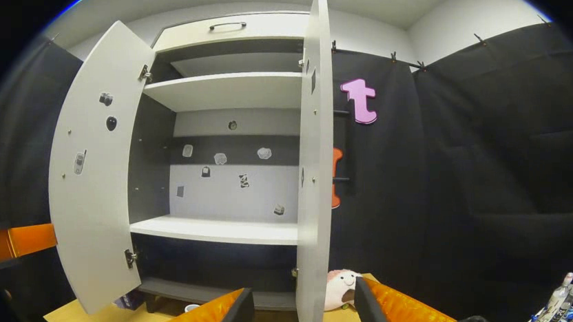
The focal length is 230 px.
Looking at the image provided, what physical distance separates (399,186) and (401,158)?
0.536ft

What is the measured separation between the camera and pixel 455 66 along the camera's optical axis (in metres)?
0.845

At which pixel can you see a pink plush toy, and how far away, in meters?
(341,289), 0.606 meters

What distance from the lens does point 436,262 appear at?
83.3 cm

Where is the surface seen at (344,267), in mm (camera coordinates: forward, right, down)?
(936, 282, 590)

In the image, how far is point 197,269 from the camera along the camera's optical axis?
2.147 ft

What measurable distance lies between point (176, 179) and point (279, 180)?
39.8cm

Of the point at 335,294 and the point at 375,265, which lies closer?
the point at 335,294

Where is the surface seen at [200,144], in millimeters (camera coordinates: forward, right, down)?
(801, -327, -78)

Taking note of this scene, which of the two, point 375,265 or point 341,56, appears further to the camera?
point 341,56

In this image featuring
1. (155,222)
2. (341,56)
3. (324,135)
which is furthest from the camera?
(341,56)

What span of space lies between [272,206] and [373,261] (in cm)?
64.0

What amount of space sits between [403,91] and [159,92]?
1.202 m

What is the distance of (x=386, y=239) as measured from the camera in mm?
960

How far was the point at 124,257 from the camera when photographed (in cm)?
40.8

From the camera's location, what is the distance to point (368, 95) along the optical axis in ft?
3.592

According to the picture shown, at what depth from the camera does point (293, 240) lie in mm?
465

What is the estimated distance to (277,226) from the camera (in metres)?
0.653
